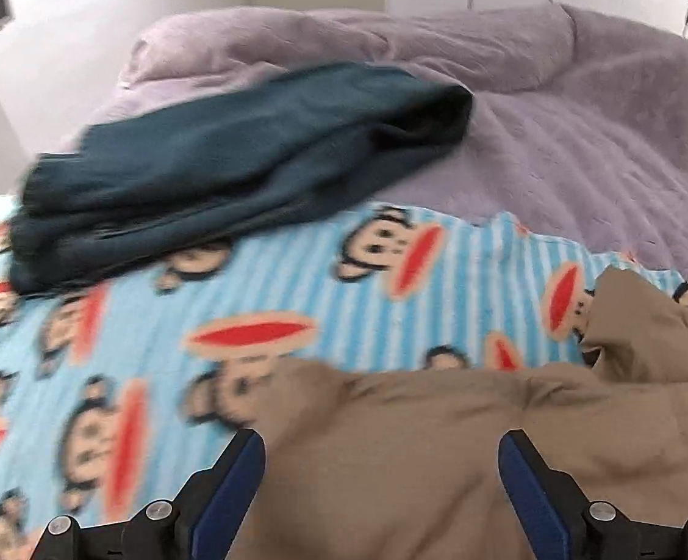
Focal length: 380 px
the camera and the purple bedspread @ (x=590, y=131) less than 20 cm apart? Return JSON.

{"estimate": false}

In this picture, how far from the camera is the monkey-print fleece blanket @ (x=91, y=358)? Answer in centimeters. Return JSON.

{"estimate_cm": 19.9}

